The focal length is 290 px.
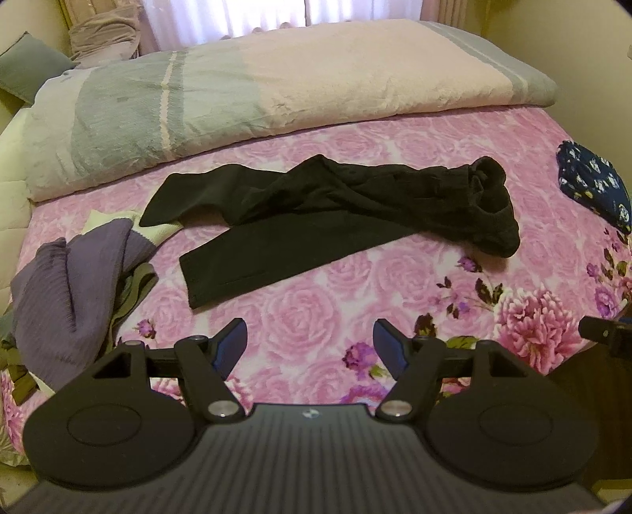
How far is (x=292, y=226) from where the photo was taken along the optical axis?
0.575m

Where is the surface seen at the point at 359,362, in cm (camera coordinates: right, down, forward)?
(7.7, 17.6, 43.7)

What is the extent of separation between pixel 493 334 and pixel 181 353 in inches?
20.55

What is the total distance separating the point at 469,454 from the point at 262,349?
1.461 feet

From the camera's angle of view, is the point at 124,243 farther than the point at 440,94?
No

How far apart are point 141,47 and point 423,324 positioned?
1.994m

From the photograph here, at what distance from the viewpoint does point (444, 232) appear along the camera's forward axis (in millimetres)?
531

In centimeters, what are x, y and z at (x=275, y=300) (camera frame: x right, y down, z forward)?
(-6.2, 8.5, 50.2)

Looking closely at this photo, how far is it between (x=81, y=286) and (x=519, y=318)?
85.0 centimetres

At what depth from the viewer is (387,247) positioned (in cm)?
55.0

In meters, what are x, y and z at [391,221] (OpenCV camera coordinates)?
(0.160, -0.060, 0.565)

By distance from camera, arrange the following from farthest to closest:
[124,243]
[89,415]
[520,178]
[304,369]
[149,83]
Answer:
1. [149,83]
2. [520,178]
3. [124,243]
4. [304,369]
5. [89,415]

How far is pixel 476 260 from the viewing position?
518mm

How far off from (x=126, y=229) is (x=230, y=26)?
5.223ft

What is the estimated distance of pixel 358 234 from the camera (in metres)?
0.561

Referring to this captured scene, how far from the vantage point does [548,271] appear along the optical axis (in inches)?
19.18

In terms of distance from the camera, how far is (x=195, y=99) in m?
0.699

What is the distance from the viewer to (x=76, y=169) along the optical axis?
631 mm

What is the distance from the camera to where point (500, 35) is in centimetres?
143.6

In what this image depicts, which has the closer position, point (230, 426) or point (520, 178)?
point (230, 426)

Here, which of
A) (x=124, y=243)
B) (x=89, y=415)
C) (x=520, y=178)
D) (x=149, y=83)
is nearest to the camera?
(x=89, y=415)

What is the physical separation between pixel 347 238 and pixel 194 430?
1.713 feet
